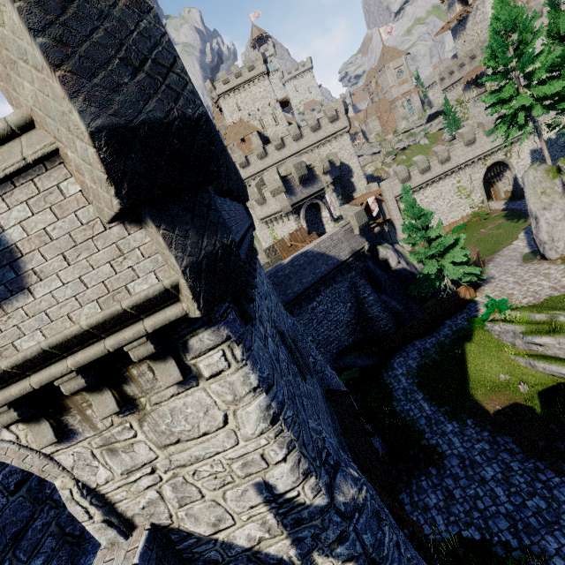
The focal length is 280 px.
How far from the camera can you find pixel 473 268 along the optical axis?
67.7ft

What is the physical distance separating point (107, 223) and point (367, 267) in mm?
24450

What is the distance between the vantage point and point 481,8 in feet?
173

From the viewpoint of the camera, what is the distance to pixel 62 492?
14.0 ft

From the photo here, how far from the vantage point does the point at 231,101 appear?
5194 centimetres

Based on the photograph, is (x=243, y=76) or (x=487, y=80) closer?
(x=487, y=80)

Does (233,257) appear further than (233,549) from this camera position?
No

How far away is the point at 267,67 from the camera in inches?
1998

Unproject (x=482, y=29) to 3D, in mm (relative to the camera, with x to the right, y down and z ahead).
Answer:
(38399, -48571, 54250)

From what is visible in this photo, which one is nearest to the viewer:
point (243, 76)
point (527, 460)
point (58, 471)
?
point (58, 471)

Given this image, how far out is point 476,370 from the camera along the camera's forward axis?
17328 millimetres

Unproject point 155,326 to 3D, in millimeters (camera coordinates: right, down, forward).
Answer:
(-1537, 530, 3428)

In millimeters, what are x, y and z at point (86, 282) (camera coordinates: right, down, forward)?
(-2193, 5, 3168)

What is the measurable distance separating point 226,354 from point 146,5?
406cm

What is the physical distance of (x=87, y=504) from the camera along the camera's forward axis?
4.29 m

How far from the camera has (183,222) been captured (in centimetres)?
316

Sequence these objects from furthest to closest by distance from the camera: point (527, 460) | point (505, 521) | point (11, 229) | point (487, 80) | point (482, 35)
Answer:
1. point (482, 35)
2. point (487, 80)
3. point (527, 460)
4. point (505, 521)
5. point (11, 229)

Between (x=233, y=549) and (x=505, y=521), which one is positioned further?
(x=505, y=521)

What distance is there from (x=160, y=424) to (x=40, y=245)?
9.48 ft

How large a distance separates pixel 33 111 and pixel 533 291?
24.7 meters

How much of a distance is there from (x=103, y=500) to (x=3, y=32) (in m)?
5.93

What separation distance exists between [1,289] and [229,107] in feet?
194

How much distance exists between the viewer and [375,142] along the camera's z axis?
74.9 metres
